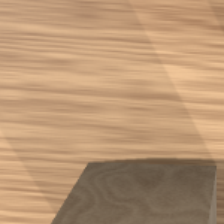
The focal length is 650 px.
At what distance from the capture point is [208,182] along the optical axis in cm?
17.7

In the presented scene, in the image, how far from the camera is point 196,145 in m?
0.19

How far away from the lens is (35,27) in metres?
0.18

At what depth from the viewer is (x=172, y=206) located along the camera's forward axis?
16.5 cm

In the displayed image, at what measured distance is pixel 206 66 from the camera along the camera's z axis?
0.18m

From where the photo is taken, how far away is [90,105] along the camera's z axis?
0.19 metres
